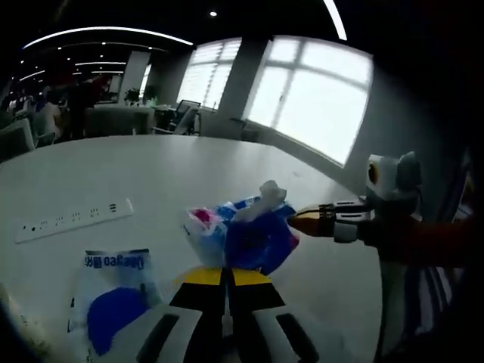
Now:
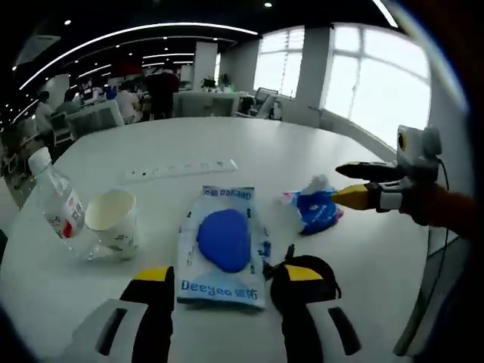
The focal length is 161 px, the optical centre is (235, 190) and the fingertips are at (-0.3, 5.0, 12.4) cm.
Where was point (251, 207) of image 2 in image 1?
[146, 280]
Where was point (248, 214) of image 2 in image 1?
[143, 291]
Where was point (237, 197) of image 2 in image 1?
[125, 267]
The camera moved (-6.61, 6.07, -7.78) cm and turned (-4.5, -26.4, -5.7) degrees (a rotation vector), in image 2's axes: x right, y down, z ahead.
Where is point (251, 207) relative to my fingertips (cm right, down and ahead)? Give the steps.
Same point in image 1: (146, 280)
Lens distortion: too large to triangulate
Estimated depth ≈ 27.2 cm
Right of the camera = (x − centre x) × depth / focal length = (251 − 235) × 27.2 / 161 = 2.7 cm
Down from the camera = (y − centre y) × depth / focal length = (207 − 190) × 27.2 / 161 = 2.9 cm
From the fingertips = (right, down, depth) − fingertips = (2.7, 2.9, 27.2) − (-0.3, 5.0, 12.4) = (3.0, -2.1, 14.8) cm
Between the fingers? no
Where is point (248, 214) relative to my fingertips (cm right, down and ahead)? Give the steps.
Same point in image 1: (143, 291)
Lens distortion: too large to triangulate
Estimated depth ≈ 25.9 cm
Right of the camera = (x − centre x) × depth / focal length = (248 − 235) × 25.9 / 161 = 2.1 cm
Down from the camera = (y − centre y) × depth / focal length = (214 − 190) × 25.9 / 161 = 3.9 cm
From the fingertips = (right, down, depth) − fingertips = (2.1, 3.9, 25.9) − (-0.3, 5.0, 12.4) = (2.4, -1.1, 13.5) cm
Between the fingers? no
